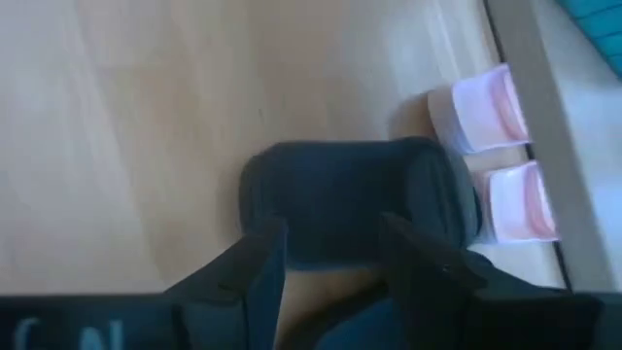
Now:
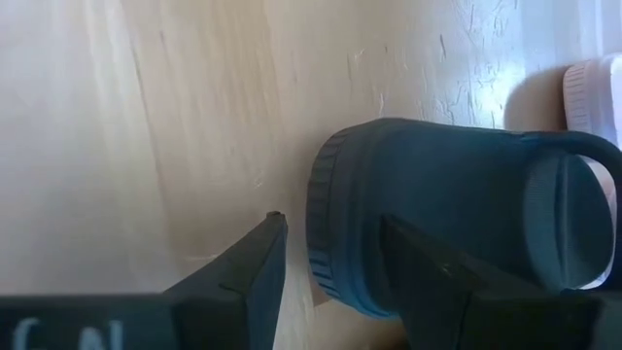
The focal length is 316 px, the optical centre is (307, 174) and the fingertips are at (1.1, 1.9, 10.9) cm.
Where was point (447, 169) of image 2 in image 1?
[333, 168]
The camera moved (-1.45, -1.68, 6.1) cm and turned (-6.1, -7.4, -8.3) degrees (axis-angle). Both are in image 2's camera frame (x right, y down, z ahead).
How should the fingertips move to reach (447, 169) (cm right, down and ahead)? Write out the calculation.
Match in image 1: (333, 168)
Lens distortion: small
Without the rotation = (333, 168) rotated by (6.1, 7.4, 8.3) degrees = (378, 141)
Shift in x = 378 - 447 = -69 px
Pixels from centre = 378 - 307 = 71 px
Depth = (focal length × move right - pixels from centre × move ahead) / shift = (316 × (-1.45) - 71 × 6.1) / (-69) = (-458.2 - 433.1) / (-69) = -891.3 / (-69) = 12.9 cm
Right of the camera = (x - centre x) × depth / focal length = (447 - 307) × 12.9 / 316 = 5.7 cm
Down from the camera = (y - centre y) × depth / focal length = (169 - 174) × 12.9 / 316 = -0.2 cm
From the fingertips = (right, down, depth) - fingertips = (5.7, -0.2, 12.9) - (1.1, 1.9, 10.9) = (4.6, -2.1, 2.0) cm
Between the fingers? no
